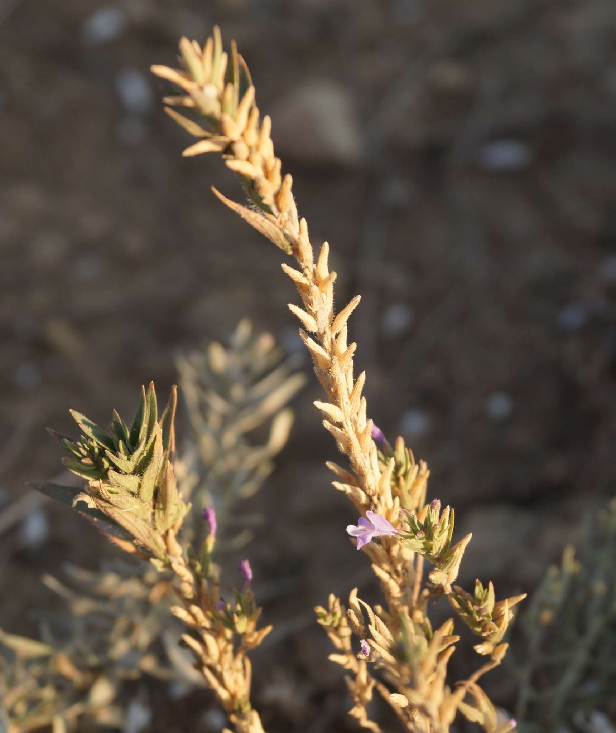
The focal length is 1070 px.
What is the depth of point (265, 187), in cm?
15.4
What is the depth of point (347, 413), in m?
0.164
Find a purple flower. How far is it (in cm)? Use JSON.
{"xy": [370, 528], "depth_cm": 16.6}
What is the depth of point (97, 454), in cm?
16.6
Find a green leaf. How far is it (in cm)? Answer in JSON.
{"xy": [152, 468], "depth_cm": 16.7}
